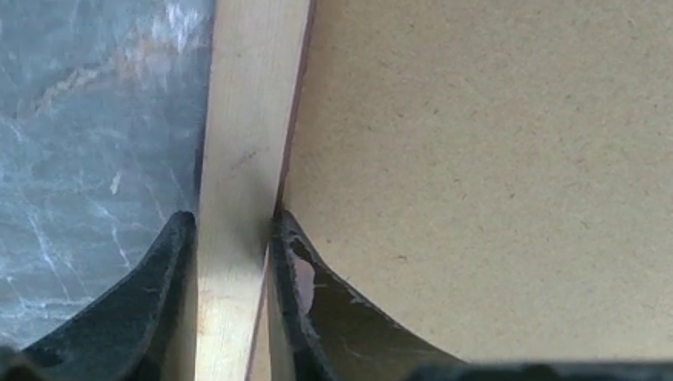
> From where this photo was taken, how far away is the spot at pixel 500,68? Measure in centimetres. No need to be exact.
14 centimetres.
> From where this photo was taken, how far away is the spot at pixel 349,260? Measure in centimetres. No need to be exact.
18 centimetres.
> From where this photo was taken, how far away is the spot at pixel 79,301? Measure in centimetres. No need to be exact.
18 centimetres.
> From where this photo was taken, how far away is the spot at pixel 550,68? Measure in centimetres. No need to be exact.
14 centimetres.
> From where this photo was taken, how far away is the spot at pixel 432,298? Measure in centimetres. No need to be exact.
19 centimetres.
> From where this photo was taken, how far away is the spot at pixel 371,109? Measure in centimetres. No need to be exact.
15 centimetres.
